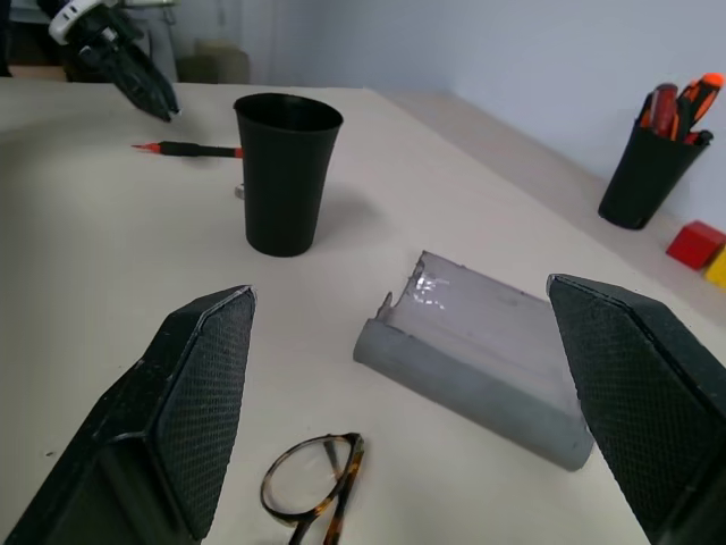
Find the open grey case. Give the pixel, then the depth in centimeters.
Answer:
(482, 358), 32.1 centimeters

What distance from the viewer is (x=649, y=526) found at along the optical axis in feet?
0.225

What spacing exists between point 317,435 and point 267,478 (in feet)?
0.121

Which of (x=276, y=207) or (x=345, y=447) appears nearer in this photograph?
(x=345, y=447)

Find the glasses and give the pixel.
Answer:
(312, 492)

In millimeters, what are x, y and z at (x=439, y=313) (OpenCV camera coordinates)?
(62, 32, 353)

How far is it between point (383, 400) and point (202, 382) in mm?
221

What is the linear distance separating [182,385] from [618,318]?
0.231 ft

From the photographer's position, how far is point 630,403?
7.2 cm

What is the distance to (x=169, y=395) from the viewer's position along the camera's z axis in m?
0.061

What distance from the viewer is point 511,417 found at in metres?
0.267

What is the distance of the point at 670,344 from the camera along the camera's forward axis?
0.066m

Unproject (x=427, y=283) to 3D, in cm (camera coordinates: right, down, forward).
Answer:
(5.4, 0.9, 36.1)

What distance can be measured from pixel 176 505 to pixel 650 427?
0.234 feet

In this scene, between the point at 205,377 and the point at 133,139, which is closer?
the point at 205,377

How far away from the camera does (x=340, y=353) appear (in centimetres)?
30.3

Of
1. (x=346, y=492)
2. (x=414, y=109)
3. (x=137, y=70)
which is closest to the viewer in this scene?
(x=346, y=492)

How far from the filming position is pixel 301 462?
0.776 feet

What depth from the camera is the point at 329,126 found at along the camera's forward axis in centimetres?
35.2
